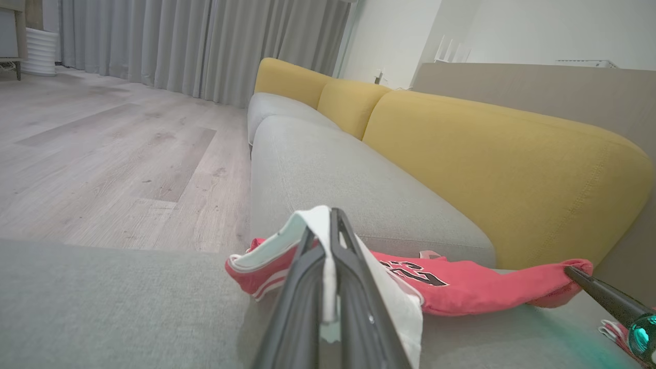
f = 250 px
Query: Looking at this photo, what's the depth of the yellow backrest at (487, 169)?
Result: Approx. 73.5 centimetres.
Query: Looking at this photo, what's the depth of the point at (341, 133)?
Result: Approx. 132.4 centimetres.
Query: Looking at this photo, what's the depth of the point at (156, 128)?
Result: Approx. 166.9 centimetres.
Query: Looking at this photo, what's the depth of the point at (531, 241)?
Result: Approx. 59.7 centimetres.
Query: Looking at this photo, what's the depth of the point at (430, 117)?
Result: Approx. 101.8 centimetres.
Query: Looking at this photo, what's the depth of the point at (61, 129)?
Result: Approx. 123.4 centimetres.
